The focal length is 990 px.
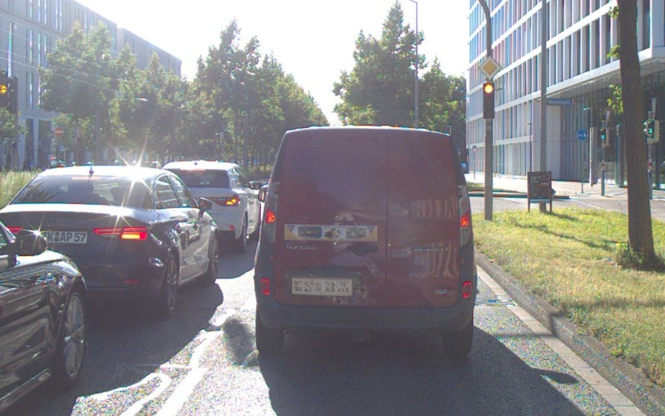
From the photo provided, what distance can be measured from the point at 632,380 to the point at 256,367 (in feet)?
8.98

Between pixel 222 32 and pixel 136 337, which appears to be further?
pixel 222 32

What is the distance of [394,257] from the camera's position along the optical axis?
733cm

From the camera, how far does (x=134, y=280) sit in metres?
9.08

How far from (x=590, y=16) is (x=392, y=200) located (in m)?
57.4

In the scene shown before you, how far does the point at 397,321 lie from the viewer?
7.40m

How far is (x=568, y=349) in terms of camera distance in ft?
27.4

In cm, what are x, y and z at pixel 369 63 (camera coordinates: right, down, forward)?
(269, -994, 7111)

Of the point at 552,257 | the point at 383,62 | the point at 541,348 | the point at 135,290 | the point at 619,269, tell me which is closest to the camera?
the point at 541,348

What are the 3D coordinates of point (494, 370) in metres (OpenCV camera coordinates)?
(1.22, 1.16, 7.42)

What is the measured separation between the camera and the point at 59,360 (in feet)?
21.3

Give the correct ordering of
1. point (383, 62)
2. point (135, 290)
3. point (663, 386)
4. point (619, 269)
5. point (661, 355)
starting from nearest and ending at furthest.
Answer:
point (663, 386) → point (661, 355) → point (135, 290) → point (619, 269) → point (383, 62)

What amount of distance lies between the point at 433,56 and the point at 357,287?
63022 mm

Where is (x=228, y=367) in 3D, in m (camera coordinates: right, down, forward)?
(-0.77, 1.12, 7.41)

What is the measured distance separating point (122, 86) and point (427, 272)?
75792 millimetres

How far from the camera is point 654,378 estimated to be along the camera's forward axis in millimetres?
6624

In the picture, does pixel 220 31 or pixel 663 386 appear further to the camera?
pixel 220 31

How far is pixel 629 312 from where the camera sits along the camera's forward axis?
9.14m

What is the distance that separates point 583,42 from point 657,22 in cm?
1586

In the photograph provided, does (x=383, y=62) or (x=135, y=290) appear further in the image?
(x=383, y=62)

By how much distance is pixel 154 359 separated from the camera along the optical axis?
306 inches

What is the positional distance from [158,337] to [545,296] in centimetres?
428

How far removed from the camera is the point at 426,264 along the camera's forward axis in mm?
7468
